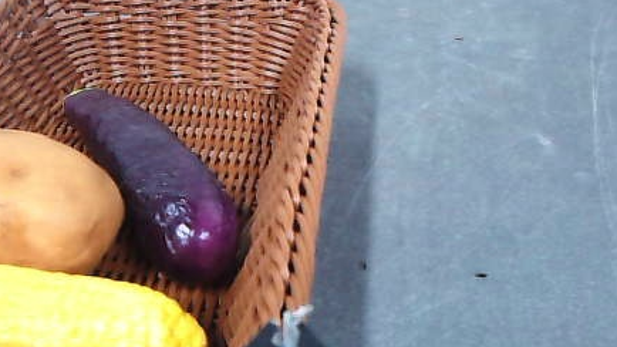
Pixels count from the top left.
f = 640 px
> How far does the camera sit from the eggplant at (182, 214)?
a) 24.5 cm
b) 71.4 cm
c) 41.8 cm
a
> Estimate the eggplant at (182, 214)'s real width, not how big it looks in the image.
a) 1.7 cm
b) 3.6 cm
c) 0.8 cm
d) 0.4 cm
b
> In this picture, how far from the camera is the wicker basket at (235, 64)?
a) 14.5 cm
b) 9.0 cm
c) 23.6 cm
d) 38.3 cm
d
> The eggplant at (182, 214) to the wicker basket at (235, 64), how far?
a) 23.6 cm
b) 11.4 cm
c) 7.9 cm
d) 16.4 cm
d
